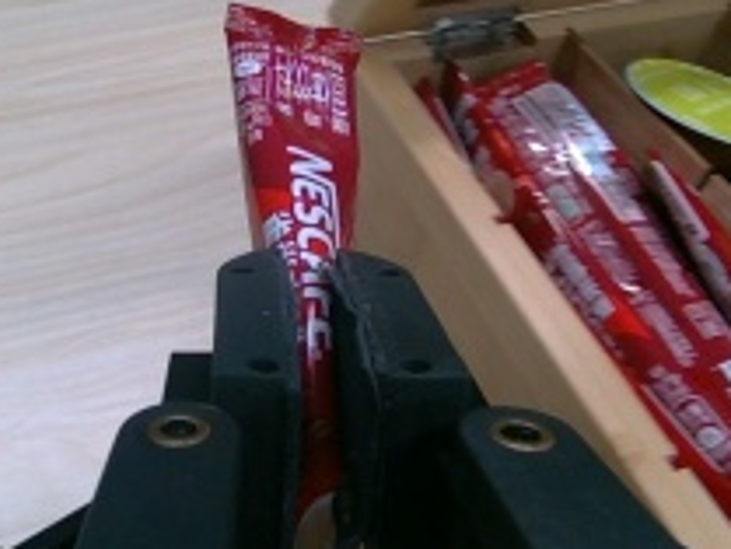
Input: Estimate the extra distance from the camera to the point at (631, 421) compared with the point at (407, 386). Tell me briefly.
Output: Measured from the camera, the point at (631, 421) sits behind the point at (407, 386) by 9.5 centimetres.
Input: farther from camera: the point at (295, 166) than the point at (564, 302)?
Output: No
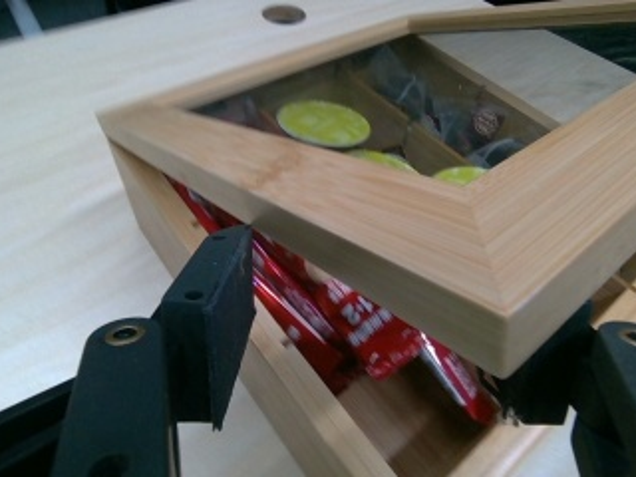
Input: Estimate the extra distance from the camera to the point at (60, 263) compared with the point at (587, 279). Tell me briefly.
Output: Measured from the camera, the point at (60, 263) sits behind the point at (587, 279) by 19.3 centimetres.
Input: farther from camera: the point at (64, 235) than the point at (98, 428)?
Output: Yes
